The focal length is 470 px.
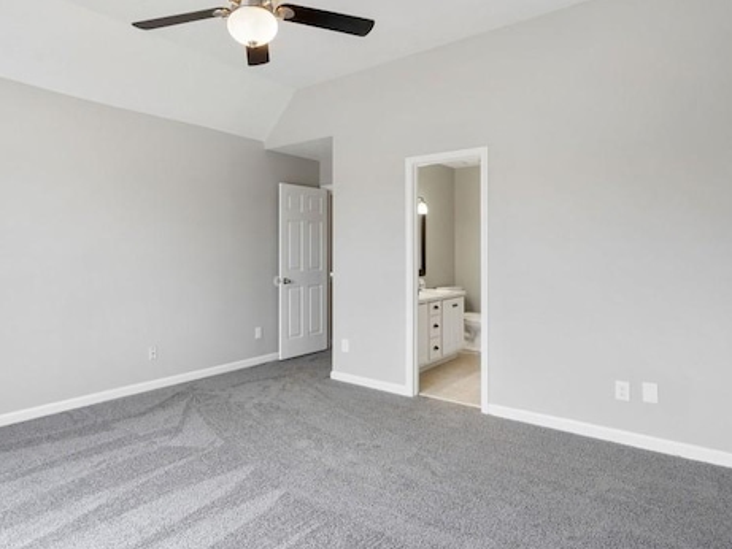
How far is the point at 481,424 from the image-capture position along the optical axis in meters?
3.54

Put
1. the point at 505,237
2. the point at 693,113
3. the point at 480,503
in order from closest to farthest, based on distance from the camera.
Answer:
the point at 480,503, the point at 693,113, the point at 505,237

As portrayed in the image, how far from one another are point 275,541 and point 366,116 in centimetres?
348

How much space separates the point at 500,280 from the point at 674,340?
3.58 ft

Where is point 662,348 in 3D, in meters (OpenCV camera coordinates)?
(1.80, 0.45, 3.13)

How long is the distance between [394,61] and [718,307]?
116 inches

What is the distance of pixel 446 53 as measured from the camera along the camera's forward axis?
3.84 metres

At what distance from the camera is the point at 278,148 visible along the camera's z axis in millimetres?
5103

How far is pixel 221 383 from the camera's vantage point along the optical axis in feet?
14.3

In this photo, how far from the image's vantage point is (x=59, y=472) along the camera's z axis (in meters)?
2.53

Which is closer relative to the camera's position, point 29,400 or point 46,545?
point 46,545

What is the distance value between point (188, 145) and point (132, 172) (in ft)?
2.14

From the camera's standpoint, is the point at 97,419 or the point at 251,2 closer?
the point at 251,2

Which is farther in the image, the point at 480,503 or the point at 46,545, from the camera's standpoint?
the point at 480,503

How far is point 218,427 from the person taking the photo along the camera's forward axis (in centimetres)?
328

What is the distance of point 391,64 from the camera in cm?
412

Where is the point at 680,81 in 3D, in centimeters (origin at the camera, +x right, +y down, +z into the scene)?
(187, -117, 302)

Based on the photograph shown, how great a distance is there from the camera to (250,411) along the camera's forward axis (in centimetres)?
362

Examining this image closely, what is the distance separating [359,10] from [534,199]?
1799 millimetres

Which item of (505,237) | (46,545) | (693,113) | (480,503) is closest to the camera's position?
(46,545)

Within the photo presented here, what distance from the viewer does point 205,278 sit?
4.56 m

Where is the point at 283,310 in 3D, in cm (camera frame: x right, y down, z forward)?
(-96, 40, 528)

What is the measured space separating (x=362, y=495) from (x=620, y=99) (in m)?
2.89
